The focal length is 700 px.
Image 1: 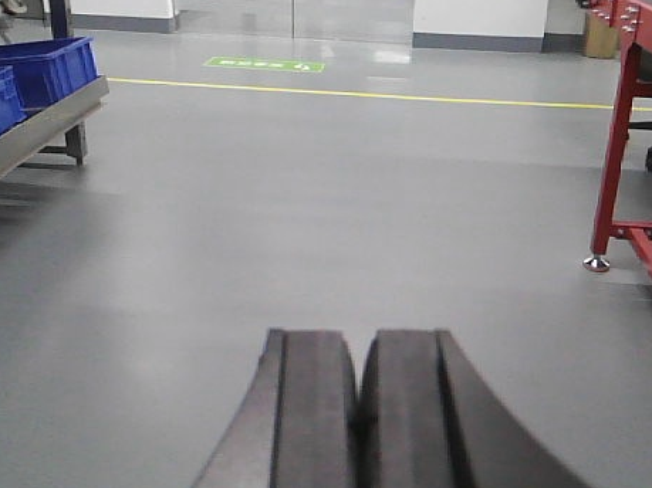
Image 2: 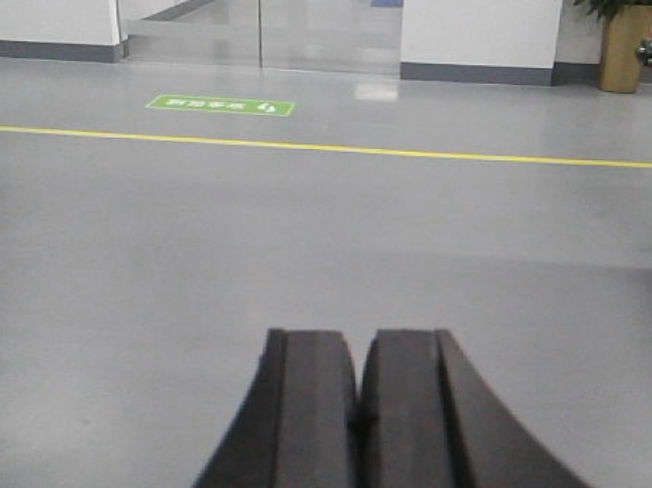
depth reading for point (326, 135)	3.3 m.
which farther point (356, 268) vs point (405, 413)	Point (356, 268).
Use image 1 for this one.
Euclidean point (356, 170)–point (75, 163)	1.1 m.
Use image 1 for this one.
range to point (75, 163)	2.8 m.
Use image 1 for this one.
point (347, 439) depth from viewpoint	0.1 m.
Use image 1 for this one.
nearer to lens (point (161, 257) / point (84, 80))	Point (161, 257).
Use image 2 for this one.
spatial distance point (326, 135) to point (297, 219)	1.0 m.
